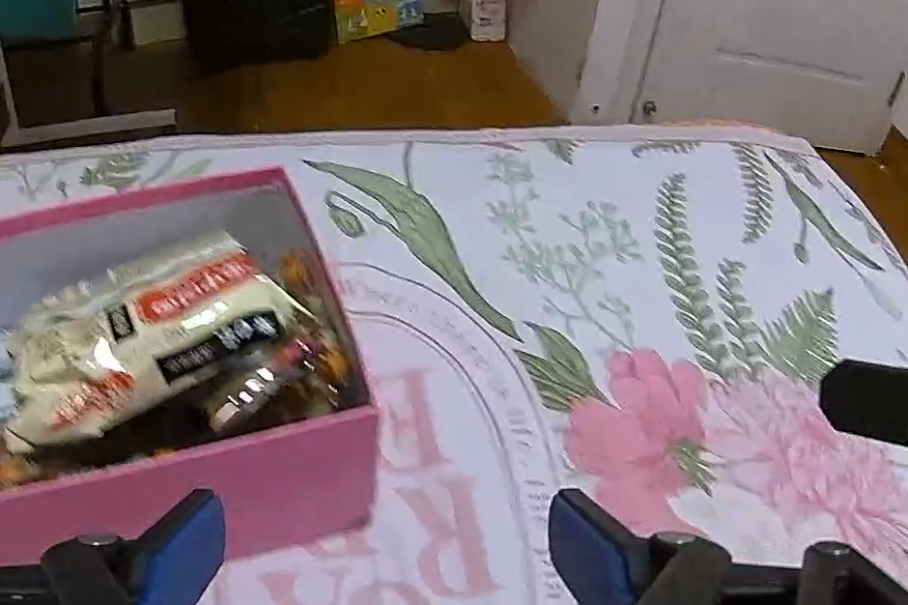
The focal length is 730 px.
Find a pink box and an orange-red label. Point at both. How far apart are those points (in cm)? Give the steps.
Pink box: at (292, 485), depth ≈ 34.3 cm
Orange-red label: at (201, 284), depth ≈ 37.2 cm
Difference across the image ≈ 11.2 cm
Depth difference = 37.2 - 34.3 = 2.9 cm
Total distance = √(difference across the image² + depth difference²) = √(11.2² + 2.9²) = 11.6 cm
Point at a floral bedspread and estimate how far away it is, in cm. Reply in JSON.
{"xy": [624, 315], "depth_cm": 52.3}
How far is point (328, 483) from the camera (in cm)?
35.3
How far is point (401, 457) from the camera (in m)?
0.43
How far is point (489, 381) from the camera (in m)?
0.48
